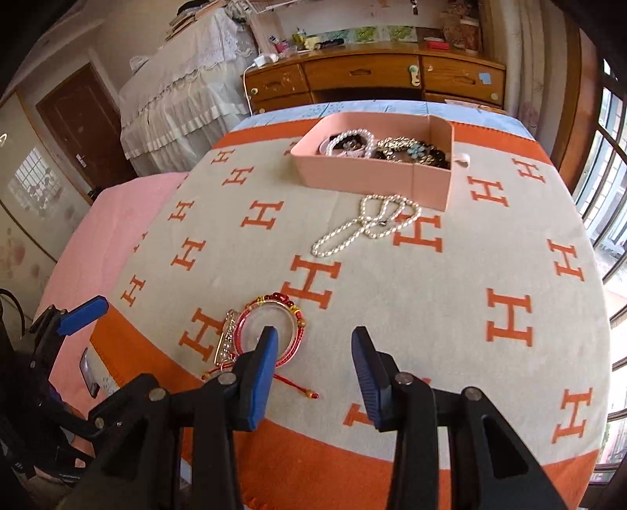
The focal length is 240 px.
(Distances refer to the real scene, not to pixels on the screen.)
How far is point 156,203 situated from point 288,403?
0.826 metres

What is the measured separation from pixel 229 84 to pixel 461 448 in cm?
145.5

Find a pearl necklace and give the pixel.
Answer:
[368,229]

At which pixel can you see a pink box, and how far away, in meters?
(365, 176), 0.224 meters

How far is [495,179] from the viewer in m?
0.213

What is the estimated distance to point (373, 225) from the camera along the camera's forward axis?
0.220 metres

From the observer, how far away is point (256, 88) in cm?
90.1

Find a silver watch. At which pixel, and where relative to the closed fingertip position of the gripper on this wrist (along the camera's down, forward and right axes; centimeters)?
(227, 337), offset (2.3, 6.7, -7.8)

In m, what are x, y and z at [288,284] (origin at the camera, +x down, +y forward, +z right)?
(0.012, 0.210, -0.023)

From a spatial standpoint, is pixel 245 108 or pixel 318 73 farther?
pixel 245 108

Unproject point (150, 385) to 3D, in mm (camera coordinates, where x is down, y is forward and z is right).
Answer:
(66, 102, -95)

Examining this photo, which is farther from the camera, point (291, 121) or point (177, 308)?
point (291, 121)

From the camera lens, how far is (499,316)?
5.64 inches

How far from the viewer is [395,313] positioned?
0.171 metres

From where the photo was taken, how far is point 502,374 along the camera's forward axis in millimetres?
120

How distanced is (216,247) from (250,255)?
0.055 meters

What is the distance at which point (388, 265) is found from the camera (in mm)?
194

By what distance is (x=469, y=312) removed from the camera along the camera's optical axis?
0.153 metres

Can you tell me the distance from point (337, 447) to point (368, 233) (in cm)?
17.8

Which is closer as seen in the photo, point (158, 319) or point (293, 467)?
point (293, 467)
